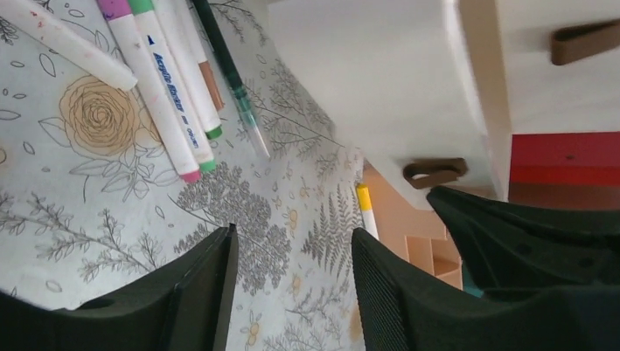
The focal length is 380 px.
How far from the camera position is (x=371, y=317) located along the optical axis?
4.01 inches

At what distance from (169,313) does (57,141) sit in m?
0.132

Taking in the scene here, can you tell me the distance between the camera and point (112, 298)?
76mm

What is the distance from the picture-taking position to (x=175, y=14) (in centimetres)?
20.0

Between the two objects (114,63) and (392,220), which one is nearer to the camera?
(114,63)

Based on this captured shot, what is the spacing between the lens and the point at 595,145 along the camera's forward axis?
0.422 m

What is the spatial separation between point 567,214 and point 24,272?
0.283 m

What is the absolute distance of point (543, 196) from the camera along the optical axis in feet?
1.636

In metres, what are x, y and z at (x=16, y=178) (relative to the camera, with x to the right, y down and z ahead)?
(-0.121, 0.001, 0.149)

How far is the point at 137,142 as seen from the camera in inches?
7.70

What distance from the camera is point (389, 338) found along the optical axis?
0.271ft

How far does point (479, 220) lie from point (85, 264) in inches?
9.17

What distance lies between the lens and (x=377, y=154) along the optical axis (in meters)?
0.232

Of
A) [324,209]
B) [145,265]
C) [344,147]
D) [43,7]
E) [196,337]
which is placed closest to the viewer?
[196,337]

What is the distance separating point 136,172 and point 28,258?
6.3 centimetres

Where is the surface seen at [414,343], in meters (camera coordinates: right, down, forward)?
(0.018, 0.029, 0.065)

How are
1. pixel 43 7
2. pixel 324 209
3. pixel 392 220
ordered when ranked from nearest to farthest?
pixel 43 7 < pixel 324 209 < pixel 392 220

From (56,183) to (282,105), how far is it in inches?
7.12

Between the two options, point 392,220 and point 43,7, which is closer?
point 43,7

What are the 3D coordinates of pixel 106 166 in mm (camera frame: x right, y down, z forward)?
(-100, -4, 181)

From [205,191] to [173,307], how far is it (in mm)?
170

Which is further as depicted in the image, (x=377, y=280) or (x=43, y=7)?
(x=43, y=7)

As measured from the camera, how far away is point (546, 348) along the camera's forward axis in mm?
36
